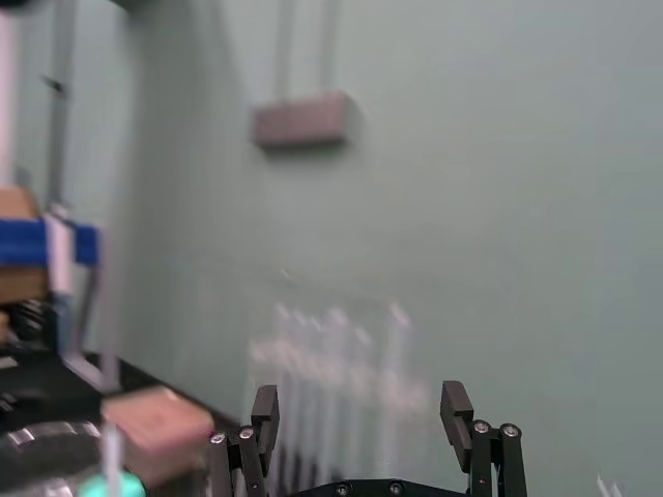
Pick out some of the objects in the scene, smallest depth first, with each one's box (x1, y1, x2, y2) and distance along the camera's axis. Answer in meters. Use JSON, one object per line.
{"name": "clear plastic tube", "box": [375, 304, 412, 477], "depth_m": 0.299}
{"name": "clear plastic tube", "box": [343, 328, 373, 478], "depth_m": 0.306}
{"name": "clear round container", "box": [0, 422, 100, 497], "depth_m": 0.313}
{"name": "clear plastic tube", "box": [316, 309, 348, 485], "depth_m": 0.316}
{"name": "clear plastic tube", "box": [298, 318, 323, 491], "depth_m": 0.343}
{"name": "clear plastic tube", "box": [282, 311, 307, 493], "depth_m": 0.358}
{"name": "pink box", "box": [102, 387, 214, 488], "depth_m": 0.459}
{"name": "pink box", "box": [253, 92, 349, 148], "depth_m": 0.839}
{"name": "cardboard box", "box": [0, 187, 48, 304], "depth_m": 1.666}

